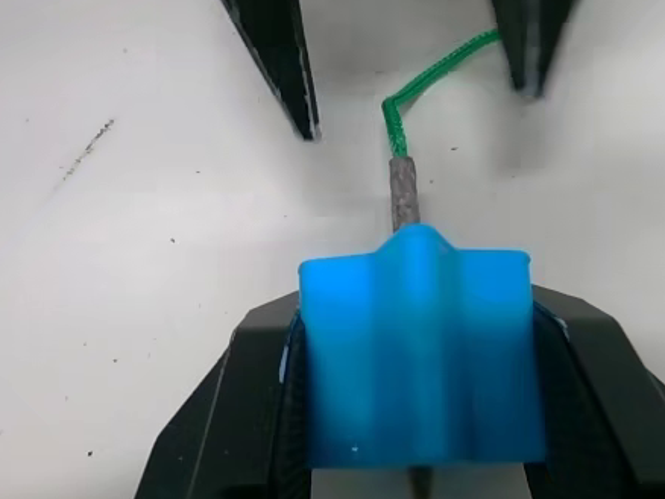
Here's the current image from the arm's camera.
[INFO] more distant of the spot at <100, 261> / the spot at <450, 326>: the spot at <100, 261>
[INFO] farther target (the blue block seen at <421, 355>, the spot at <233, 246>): the spot at <233, 246>
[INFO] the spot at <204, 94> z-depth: 5 in
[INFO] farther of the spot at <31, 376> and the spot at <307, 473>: the spot at <31, 376>
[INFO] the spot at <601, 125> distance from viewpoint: 4 in
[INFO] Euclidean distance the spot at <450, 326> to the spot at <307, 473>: 1 in
